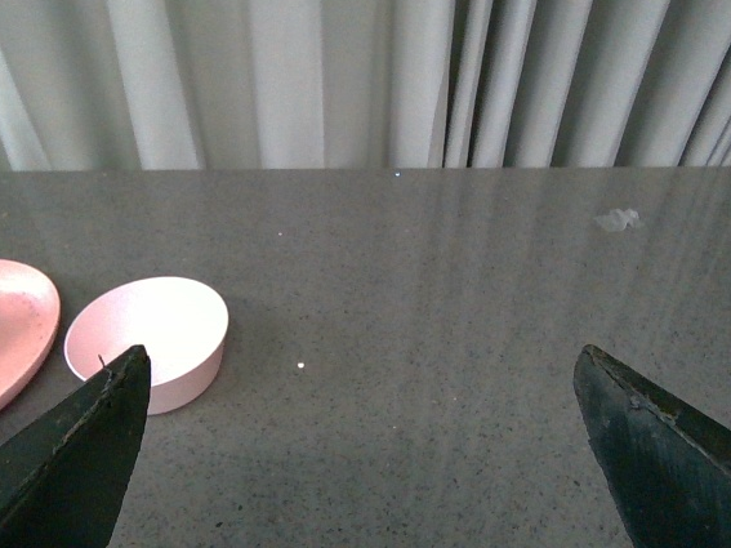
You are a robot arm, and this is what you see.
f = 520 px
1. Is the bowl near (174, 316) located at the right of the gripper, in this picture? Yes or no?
No.
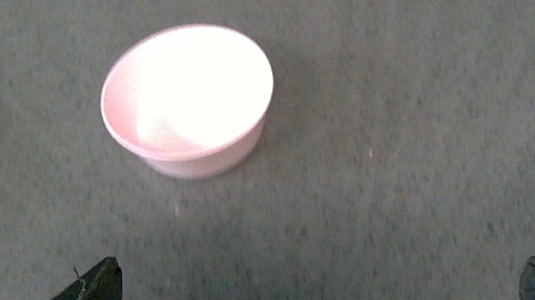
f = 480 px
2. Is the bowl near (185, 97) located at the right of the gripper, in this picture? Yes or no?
No.
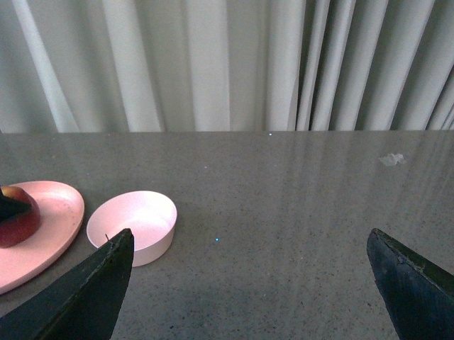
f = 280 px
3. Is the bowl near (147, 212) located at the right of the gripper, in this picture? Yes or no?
No.
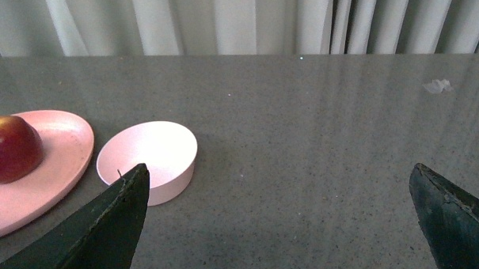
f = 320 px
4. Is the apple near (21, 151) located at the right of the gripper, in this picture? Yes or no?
No.
